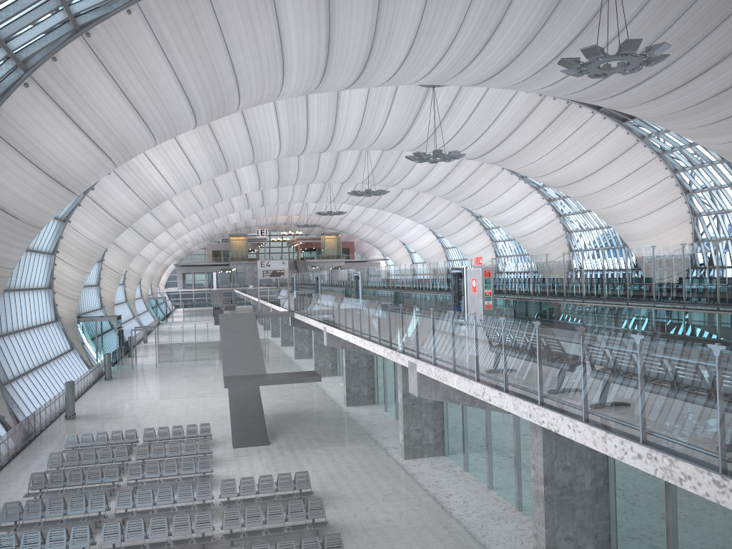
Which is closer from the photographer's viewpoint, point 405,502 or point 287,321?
point 405,502

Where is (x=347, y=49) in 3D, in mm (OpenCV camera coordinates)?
(-823, -9767, 27542)

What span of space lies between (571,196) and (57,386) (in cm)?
4350

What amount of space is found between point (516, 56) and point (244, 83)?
13.2 meters

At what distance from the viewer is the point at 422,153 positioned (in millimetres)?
40697

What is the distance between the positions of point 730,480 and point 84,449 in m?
23.8

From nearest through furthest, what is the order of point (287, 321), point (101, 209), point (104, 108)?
point (104, 108) → point (101, 209) → point (287, 321)

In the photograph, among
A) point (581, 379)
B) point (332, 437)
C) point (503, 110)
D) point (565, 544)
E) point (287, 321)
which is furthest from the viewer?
point (287, 321)

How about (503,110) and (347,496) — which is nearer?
(347,496)

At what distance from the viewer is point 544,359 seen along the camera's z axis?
7.83 m

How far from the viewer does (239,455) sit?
24.0 metres

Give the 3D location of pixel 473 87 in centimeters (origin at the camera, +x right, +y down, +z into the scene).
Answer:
(737, -1281, 4343)

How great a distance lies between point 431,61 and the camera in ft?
99.6

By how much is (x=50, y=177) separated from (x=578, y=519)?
22.6 metres

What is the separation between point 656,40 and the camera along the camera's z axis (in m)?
29.7

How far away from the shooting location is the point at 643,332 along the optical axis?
13141 millimetres

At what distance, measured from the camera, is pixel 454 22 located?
27374 millimetres

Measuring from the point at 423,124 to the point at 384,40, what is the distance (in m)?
19.4

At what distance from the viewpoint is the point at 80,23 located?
68.7 feet

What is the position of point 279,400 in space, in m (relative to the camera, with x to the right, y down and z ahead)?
(-4.68, 6.85, 34.42)

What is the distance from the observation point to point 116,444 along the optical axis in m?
26.1

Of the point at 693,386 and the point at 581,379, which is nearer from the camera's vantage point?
the point at 693,386

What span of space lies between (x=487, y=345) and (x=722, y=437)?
4.44 m
